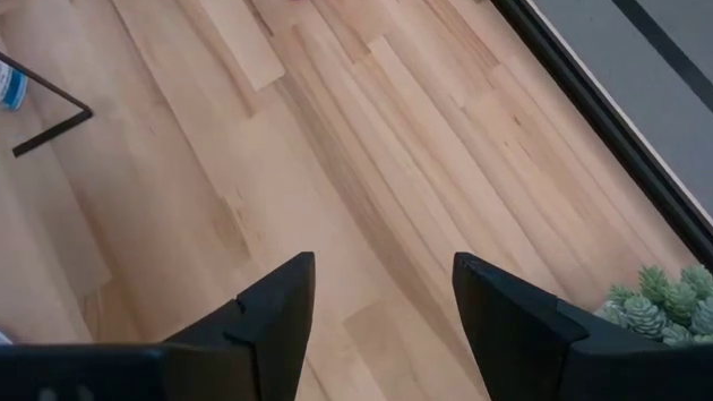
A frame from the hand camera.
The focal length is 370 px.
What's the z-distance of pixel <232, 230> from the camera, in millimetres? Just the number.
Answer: 391
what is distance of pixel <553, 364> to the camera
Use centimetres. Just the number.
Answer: 6.3
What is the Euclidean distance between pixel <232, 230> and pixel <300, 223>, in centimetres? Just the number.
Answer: 7.3
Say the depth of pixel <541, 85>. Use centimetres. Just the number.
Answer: 41.6
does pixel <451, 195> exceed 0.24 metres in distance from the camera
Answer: Yes
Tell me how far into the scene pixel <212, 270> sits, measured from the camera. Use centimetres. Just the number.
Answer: 38.4
